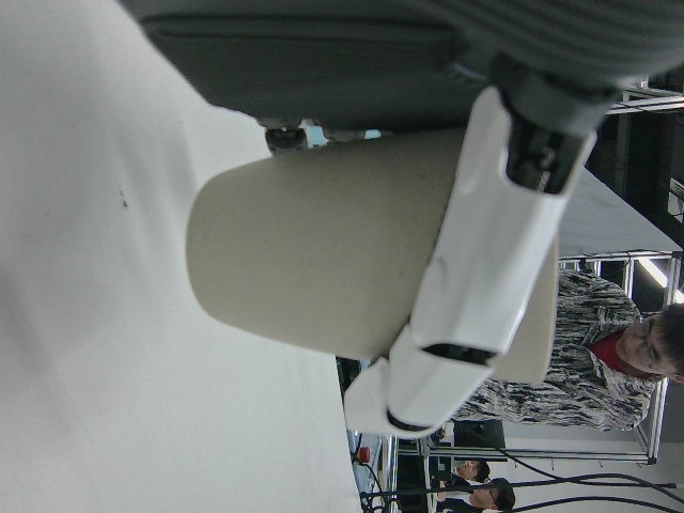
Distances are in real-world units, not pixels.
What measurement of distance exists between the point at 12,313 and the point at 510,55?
0.649 ft

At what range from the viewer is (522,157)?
7.0cm

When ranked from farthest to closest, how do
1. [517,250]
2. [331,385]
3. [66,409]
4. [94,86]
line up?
[331,385] > [94,86] > [66,409] > [517,250]

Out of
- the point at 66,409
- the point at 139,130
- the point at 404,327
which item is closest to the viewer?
the point at 404,327

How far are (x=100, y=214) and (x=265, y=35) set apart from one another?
19.1cm

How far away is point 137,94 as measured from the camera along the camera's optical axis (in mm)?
267

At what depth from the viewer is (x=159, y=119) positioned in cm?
28.5

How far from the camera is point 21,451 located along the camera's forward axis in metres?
0.19

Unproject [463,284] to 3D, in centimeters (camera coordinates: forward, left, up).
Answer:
(8.5, -2.1, -0.5)

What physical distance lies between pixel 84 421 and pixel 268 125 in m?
0.16

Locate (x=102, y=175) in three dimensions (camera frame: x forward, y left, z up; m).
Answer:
(0.237, 0.116, 0.038)

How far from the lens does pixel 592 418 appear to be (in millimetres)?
1422

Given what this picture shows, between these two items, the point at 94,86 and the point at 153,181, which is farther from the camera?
the point at 153,181

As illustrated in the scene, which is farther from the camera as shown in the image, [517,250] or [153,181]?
[153,181]

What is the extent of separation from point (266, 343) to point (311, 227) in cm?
31.9

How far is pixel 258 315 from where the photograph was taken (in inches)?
5.49

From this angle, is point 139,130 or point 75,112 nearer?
point 75,112

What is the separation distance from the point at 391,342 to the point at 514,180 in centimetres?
5.4

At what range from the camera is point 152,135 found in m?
0.28

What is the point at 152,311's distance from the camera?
10.64 inches

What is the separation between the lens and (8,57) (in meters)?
0.19

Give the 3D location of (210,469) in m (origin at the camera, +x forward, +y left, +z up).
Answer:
(0.321, 0.087, -0.140)

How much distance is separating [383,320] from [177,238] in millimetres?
216
